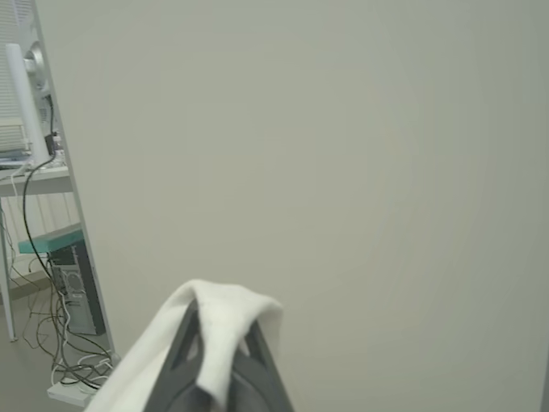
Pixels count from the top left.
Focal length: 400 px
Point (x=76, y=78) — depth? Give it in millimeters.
765
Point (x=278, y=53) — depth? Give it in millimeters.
541
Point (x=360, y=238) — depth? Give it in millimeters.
553
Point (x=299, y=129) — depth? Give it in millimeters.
558
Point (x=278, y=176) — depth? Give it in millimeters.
591
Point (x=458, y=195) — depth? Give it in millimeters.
486
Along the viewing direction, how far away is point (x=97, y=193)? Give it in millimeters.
810
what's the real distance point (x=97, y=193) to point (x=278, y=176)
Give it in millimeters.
443
